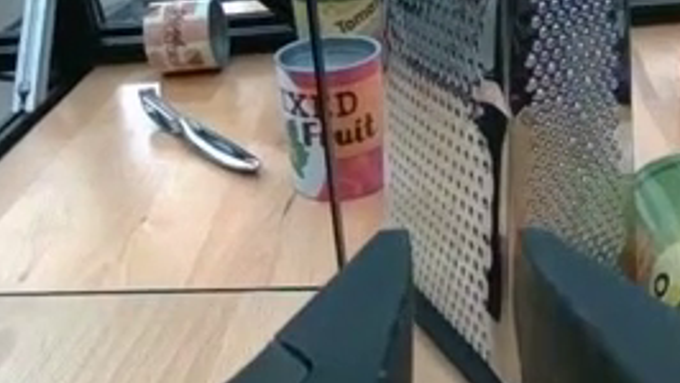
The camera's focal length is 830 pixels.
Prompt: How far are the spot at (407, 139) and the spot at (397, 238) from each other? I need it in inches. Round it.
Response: about 11 in

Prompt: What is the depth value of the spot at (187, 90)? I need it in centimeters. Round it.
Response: about 70 cm

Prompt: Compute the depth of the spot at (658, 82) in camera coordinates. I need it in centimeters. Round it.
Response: about 60 cm

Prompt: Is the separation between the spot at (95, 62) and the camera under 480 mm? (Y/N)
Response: N

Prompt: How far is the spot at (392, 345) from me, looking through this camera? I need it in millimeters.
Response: about 74 mm

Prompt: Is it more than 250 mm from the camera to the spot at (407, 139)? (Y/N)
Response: Y

